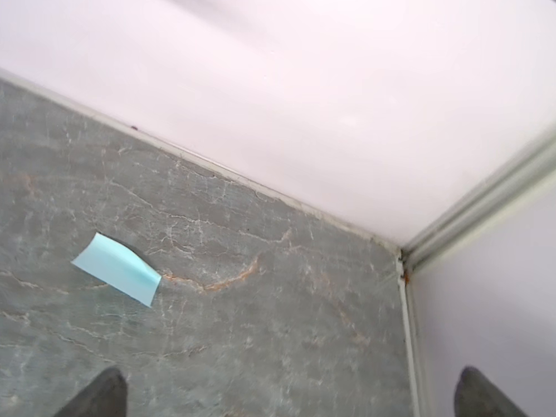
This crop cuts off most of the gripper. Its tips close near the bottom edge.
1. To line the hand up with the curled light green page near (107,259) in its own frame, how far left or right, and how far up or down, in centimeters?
18.4 cm to the left, then 14.8 cm down
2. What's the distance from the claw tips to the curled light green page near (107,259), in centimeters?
33.7 cm
